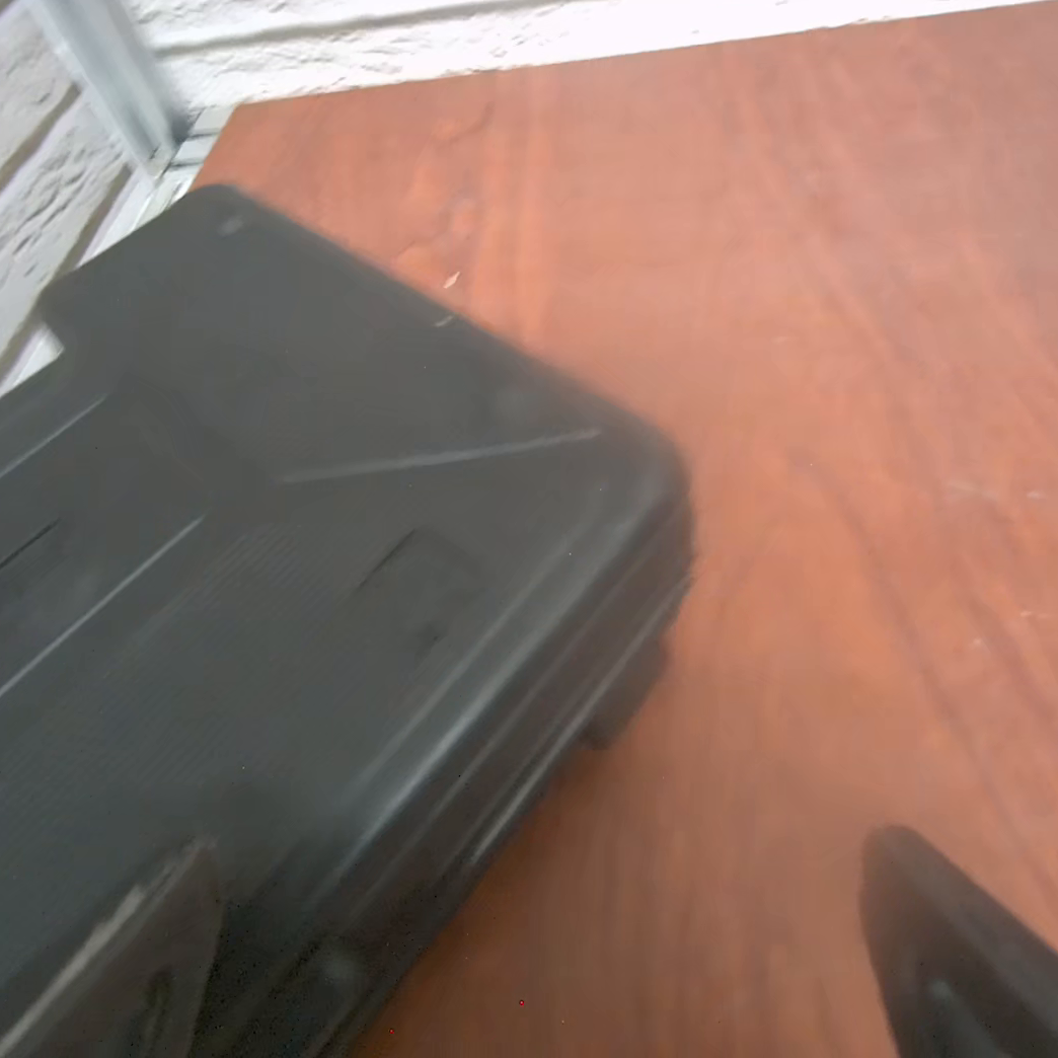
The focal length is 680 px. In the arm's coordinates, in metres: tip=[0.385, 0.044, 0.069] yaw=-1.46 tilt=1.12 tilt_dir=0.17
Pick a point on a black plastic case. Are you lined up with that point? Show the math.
Black plastic case: pixel (259, 595)
Where the gripper would land, going straight down: (581, 912)
Error right in the image ≈ -0.057 m
Error up in the image ≈ 0.046 m
Image right, in the arm's axes = (cos(yaw), sin(yaw)) = (cos(-1.46), sin(-1.46)) = (0.111, -0.994)
Image up, in the arm's axes = (-sin(yaw), cos(yaw)) = (0.994, 0.111)
Move = error right * image right + error up * image up = -0.057 * (0.111, -0.994) + 0.046 * (0.994, 0.111) = (0.039, 0.062) m
New position = tip + move = (0.385, 0.044) + (0.039, 0.062) = (0.424, 0.106) m
Distance to move = sqrt(0.039^2 + 0.062^2) = 0.073 m
Lined up (within 0.02 m)? 0.073 >= 0.02, so no
